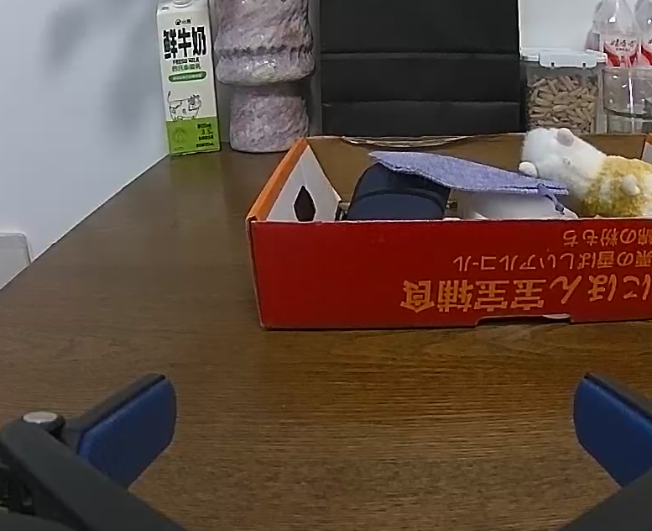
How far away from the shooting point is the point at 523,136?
21.18 inches

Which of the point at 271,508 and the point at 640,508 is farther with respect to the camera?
the point at 271,508

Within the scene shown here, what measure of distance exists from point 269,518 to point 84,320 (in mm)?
233

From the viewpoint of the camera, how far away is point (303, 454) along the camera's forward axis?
11.21 inches

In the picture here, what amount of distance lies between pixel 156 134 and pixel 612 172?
0.718 m

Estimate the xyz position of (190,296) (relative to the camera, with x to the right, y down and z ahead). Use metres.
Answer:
(-0.097, 0.022, 0.442)

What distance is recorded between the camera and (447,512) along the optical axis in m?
0.242

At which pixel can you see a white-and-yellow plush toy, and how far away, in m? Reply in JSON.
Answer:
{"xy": [596, 172], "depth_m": 0.461}

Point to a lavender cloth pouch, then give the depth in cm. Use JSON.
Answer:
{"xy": [466, 172], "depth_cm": 46.8}

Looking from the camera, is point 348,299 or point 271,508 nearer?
point 271,508

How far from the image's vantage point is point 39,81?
937 mm

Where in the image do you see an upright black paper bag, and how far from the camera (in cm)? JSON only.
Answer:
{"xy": [419, 15], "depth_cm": 73.2}

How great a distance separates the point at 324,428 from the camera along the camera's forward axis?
30.1 centimetres

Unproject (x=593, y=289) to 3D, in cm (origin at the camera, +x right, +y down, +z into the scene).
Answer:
(16.0, 1.6, 35.2)

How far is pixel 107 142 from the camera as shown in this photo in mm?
965

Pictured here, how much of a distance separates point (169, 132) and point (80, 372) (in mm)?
543

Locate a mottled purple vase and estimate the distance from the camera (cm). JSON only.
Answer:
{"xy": [264, 57], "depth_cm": 76.5}

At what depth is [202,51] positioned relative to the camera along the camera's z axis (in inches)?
31.47

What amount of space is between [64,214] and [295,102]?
48.9cm

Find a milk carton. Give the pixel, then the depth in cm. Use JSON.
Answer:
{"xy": [190, 74], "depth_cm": 80.9}

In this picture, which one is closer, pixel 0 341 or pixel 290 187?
pixel 0 341

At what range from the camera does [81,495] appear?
2.91 inches

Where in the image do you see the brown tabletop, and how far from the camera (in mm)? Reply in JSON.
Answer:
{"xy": [382, 402], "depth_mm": 317}
